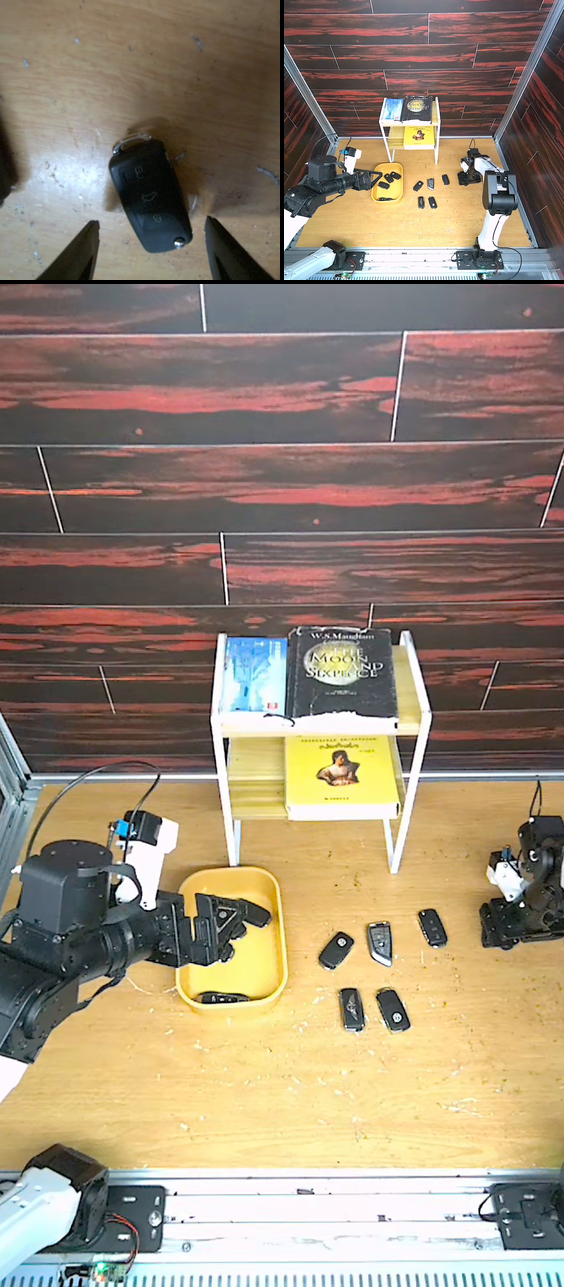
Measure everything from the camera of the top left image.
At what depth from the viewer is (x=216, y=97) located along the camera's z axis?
7.8 centimetres

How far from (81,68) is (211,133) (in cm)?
7.6

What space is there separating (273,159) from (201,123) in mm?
46

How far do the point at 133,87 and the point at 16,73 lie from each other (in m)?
0.062

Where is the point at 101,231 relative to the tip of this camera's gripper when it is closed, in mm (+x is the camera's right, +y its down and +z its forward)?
(-33, 11, 18)

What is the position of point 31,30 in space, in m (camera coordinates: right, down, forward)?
(-0.052, -0.050, 0.078)

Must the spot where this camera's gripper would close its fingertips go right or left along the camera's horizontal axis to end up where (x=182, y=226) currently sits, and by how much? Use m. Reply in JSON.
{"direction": "right", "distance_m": 0.018}

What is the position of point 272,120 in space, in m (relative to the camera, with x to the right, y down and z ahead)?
(0.070, -0.010, 0.079)

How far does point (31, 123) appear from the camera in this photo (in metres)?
0.093

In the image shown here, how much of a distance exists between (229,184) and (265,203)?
1.03 inches

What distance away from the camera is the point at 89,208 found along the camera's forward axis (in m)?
0.108

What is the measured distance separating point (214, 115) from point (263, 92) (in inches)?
0.99

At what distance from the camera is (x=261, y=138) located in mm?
82

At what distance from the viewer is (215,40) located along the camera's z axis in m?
0.071

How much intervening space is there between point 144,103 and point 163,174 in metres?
0.036

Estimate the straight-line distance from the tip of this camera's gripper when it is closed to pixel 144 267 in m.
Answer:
0.048

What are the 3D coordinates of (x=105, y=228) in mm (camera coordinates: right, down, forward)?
(-24, 58, 113)

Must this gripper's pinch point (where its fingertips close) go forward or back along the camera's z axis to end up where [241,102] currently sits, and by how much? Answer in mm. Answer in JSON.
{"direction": "back", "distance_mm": 18}

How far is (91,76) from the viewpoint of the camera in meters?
0.082

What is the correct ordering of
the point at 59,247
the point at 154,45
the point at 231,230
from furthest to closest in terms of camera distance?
the point at 59,247 → the point at 231,230 → the point at 154,45

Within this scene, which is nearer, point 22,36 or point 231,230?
point 22,36

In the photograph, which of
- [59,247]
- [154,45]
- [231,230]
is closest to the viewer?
[154,45]

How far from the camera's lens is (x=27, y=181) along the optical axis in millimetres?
107

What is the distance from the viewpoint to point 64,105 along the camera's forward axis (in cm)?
8.8

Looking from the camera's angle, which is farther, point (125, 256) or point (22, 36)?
point (125, 256)

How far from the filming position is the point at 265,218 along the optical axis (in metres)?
0.096

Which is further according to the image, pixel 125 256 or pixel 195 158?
pixel 125 256
